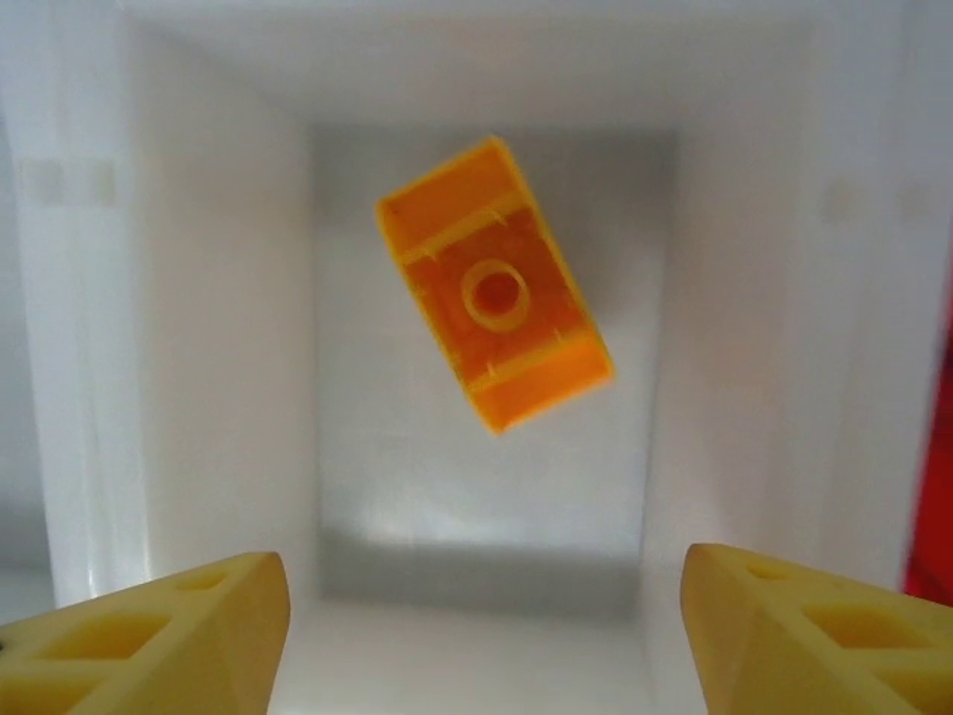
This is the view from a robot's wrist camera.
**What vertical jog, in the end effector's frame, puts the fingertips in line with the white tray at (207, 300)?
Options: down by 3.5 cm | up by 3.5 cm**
up by 3.5 cm

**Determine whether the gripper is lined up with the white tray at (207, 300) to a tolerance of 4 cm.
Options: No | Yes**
No

